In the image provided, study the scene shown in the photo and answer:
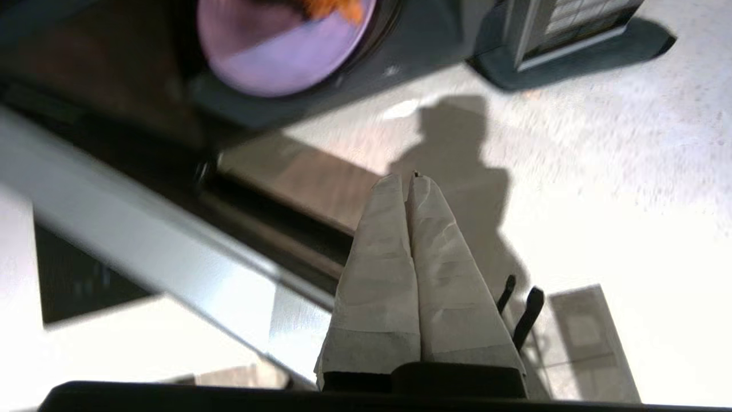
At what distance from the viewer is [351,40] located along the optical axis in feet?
1.214

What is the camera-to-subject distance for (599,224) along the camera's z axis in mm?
370

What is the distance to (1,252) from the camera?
0.549 m

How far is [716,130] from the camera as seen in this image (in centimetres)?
35.4

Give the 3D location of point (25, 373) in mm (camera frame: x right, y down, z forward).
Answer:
(-484, 237, 515)

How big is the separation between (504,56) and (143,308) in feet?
1.751

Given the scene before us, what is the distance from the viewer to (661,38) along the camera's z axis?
0.363m

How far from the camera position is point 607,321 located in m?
0.361

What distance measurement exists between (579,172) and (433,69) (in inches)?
7.48

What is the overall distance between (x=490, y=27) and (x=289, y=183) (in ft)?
0.919

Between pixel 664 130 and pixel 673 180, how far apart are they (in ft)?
0.169

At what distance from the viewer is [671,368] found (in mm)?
345

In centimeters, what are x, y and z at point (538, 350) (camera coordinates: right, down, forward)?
(17.5, 14.8, 37.3)

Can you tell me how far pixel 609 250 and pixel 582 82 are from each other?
17.7 cm

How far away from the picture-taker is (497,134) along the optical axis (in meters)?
0.400

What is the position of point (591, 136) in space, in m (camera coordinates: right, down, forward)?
(0.233, -0.073, 0.379)

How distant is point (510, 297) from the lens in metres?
0.384

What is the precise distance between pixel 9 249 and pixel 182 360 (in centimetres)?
34.5
